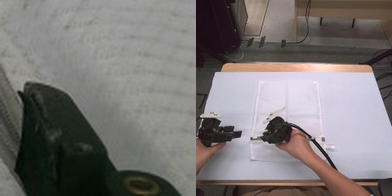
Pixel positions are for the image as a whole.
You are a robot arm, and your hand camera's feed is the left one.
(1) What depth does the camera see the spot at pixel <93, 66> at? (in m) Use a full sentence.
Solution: Relative to the camera, the spot at pixel <93, 66> sits at a depth of 0.138 m.
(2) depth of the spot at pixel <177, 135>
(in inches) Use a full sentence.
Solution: The spot at pixel <177, 135> lies at roughly 5.0 in from the camera.
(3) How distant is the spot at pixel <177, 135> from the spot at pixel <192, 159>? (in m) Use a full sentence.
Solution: A string stretched from the spot at pixel <192, 159> to the spot at pixel <177, 135> would measure 0.007 m.
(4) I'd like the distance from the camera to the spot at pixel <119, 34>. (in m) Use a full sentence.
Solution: Looking through the camera, the spot at pixel <119, 34> is about 0.143 m away.
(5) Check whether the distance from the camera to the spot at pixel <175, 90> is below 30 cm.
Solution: yes
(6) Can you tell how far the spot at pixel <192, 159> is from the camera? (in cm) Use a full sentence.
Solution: The estimated depth of the spot at pixel <192, 159> from the camera is 12.5 cm.
